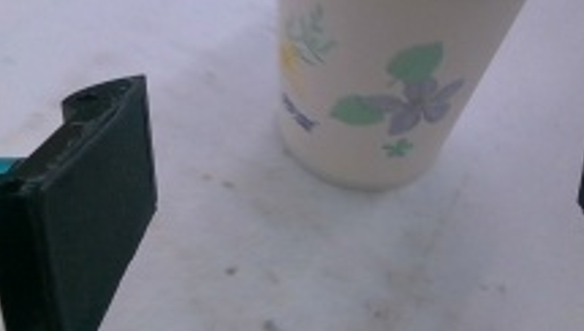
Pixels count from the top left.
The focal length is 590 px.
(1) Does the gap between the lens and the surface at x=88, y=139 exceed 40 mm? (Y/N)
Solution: Y.
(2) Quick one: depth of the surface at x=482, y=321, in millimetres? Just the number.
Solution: 152
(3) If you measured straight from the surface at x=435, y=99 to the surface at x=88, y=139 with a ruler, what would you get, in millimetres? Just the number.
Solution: 90
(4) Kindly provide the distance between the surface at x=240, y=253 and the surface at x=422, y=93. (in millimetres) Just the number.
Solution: 63
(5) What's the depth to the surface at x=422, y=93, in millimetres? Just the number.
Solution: 138
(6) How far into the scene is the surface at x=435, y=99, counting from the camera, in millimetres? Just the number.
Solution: 142
